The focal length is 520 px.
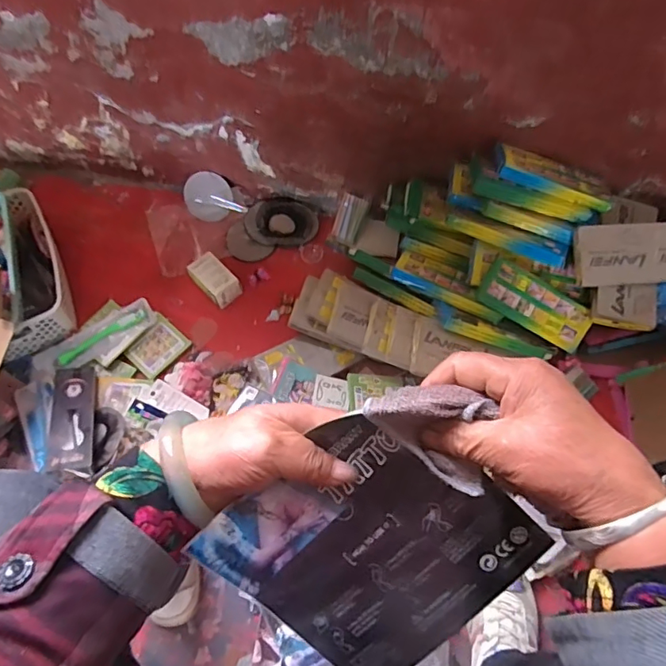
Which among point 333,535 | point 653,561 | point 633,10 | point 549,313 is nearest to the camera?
point 653,561

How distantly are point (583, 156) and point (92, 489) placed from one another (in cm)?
80.8

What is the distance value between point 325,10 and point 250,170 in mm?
341

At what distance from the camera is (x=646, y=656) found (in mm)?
229

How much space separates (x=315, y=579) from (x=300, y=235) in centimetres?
72.0

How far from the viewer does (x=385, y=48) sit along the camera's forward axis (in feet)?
2.243

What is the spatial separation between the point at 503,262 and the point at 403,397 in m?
0.548

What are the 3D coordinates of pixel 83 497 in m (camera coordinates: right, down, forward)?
(-0.136, 0.090, 0.282)

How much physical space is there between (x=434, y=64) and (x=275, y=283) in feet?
1.420

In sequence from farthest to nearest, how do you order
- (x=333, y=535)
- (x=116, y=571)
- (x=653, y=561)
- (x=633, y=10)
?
1. (x=633, y=10)
2. (x=333, y=535)
3. (x=116, y=571)
4. (x=653, y=561)

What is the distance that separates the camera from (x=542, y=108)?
72.1cm

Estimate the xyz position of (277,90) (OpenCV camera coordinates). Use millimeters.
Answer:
(-84, -362, 774)

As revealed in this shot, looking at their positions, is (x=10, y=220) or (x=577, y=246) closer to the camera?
(x=577, y=246)

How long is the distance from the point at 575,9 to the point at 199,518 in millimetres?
669

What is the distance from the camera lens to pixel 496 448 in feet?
0.881

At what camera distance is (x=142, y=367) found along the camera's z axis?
0.866 m

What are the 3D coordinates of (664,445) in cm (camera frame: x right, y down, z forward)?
(47.3, 16.0, 74.0)

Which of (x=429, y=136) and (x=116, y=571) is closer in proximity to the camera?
(x=116, y=571)

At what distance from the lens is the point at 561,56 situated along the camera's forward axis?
649mm

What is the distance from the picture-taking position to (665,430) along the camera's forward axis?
0.741 m

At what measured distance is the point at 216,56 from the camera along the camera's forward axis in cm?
73.7

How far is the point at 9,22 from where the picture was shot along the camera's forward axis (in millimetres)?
735

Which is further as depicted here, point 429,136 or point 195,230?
point 195,230
